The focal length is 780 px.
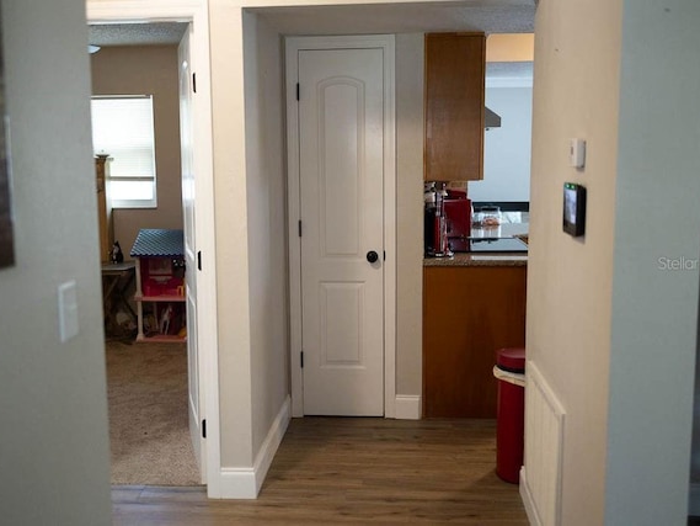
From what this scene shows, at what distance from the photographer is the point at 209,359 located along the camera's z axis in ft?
11.5

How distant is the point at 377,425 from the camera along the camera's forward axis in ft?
14.8

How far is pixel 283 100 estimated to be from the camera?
4416 millimetres

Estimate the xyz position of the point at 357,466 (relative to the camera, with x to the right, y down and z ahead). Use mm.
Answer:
(37, 1023, 3915)

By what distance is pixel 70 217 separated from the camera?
1574 millimetres

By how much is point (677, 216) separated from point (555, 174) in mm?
859

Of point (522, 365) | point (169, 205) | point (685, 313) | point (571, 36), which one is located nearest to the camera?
point (685, 313)

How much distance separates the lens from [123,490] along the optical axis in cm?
363

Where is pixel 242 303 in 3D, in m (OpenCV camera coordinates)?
(-0.48, 0.18, 3.48)

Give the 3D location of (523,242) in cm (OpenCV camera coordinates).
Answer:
(121, -15, 543)

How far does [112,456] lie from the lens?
13.3ft

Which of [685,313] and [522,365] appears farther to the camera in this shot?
[522,365]

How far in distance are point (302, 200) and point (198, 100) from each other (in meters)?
1.25

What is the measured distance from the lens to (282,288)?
4.40 meters

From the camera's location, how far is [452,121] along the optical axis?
174 inches

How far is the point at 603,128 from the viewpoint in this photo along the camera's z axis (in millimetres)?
2098

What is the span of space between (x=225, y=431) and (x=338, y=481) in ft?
2.01

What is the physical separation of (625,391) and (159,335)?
529 centimetres

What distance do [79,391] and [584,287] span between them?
4.79 feet

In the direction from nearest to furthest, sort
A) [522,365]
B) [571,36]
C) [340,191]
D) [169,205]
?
[571,36], [522,365], [340,191], [169,205]

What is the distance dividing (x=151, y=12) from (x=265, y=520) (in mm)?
2219

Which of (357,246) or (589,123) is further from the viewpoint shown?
(357,246)

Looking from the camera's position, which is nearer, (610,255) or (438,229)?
(610,255)
